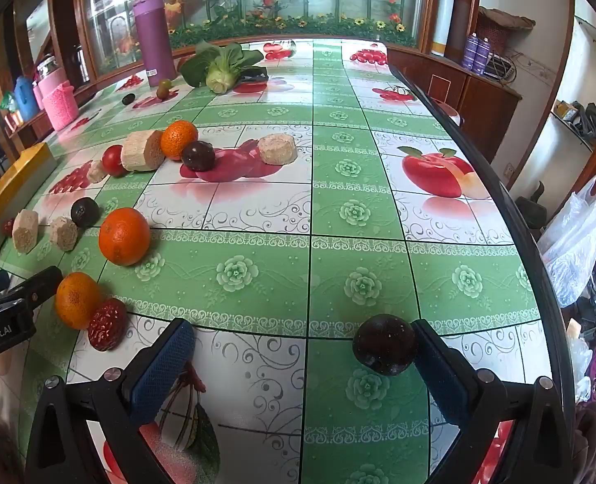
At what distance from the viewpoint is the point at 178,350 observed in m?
0.089

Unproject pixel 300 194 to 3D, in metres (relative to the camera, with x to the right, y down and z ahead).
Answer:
(0.002, -0.032, 0.167)

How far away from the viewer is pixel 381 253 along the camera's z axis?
0.138m

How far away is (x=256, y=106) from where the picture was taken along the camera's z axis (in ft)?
0.858

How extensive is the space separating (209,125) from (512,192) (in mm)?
1298

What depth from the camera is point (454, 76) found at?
33.40 inches

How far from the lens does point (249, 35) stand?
88.7cm

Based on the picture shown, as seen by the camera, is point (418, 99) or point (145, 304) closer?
point (145, 304)

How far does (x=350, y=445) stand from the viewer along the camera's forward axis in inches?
3.06

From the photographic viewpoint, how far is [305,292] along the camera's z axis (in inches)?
4.86

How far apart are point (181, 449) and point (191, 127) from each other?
0.715 ft

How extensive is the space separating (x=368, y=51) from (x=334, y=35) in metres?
0.767

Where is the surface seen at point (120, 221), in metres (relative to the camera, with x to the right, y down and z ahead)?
(-0.100, -0.012, 0.117)

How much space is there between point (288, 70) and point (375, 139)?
10.81 inches

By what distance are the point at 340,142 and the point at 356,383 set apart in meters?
0.189

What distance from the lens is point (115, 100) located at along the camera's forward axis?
37.5 centimetres

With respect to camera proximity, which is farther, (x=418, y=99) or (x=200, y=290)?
(x=418, y=99)

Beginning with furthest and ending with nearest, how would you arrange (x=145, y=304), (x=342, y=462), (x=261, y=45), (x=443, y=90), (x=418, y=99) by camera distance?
(x=443, y=90) > (x=261, y=45) > (x=418, y=99) > (x=145, y=304) > (x=342, y=462)

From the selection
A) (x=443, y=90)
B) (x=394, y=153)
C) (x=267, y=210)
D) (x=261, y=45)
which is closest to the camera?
(x=267, y=210)

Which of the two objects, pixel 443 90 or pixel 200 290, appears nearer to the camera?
pixel 200 290

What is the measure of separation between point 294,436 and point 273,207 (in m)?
0.128

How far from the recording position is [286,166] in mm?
187

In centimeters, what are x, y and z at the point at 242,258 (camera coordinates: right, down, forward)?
(-3.0, 0.9, 13.6)
